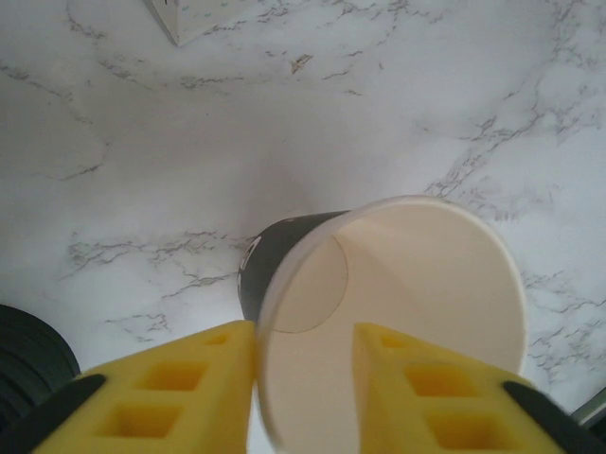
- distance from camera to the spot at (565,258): 27.2 cm
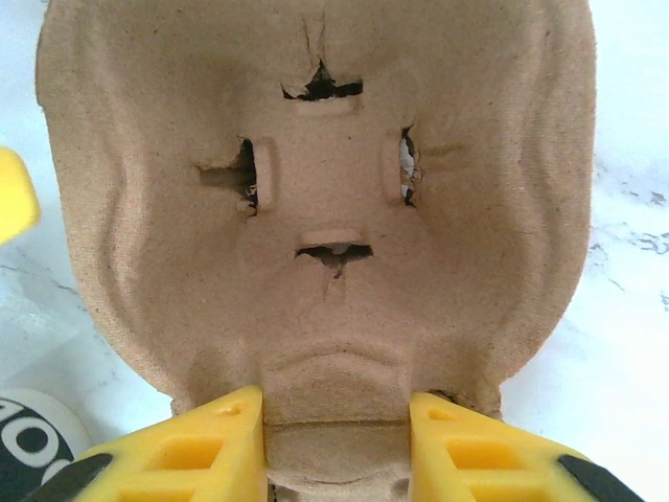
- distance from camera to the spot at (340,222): 12.0 cm
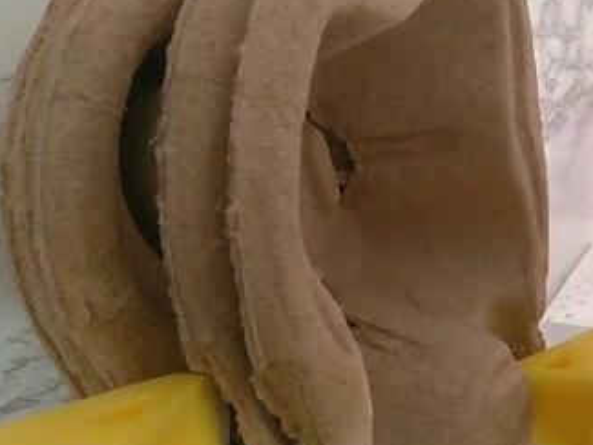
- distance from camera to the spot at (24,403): 14.2 cm
